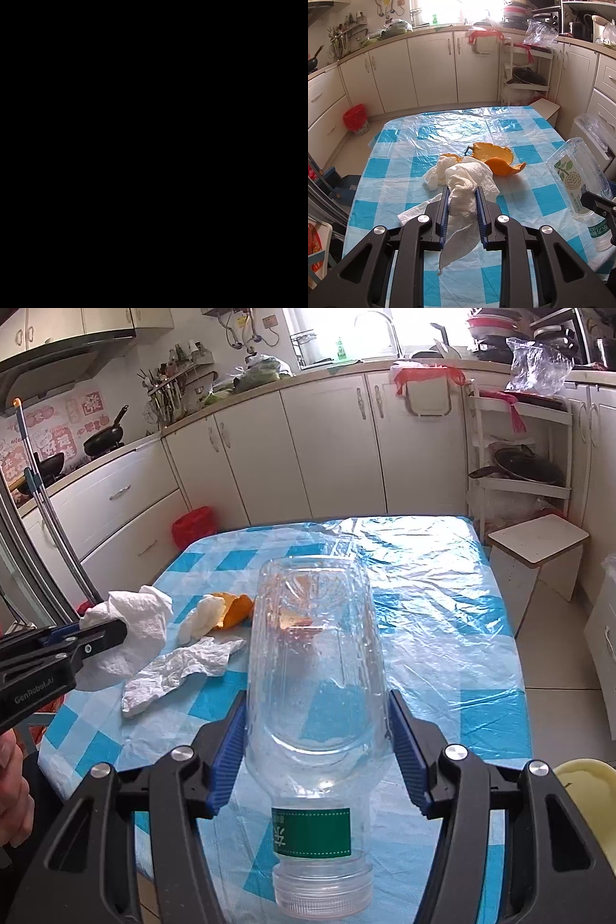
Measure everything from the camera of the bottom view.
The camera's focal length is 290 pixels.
Input: Now find how far the towel at (139, 631) is from the spot at pixel (362, 520). Report lengths in centimetres.
Output: I'd say 34.9 cm.
Input: The flat tissue at (182, 668) from the spot at pixel (278, 459), distance? Report lengths in centimetres.
Output: ~121.3 cm
Input: What's the depth of the stool at (536, 545) in this frame? Report lengths in centimetres.
Output: I'd estimate 55.6 cm.
Input: What's the range from the camera to the flat tissue at (182, 668)? Report lengths in centimetres.
Output: It's about 26.2 cm away.
Input: What's the distance between the spot at pixel (124, 461) and the stool at (536, 545)? Report lengths in centimetres.
Output: Close to 165.6 cm.
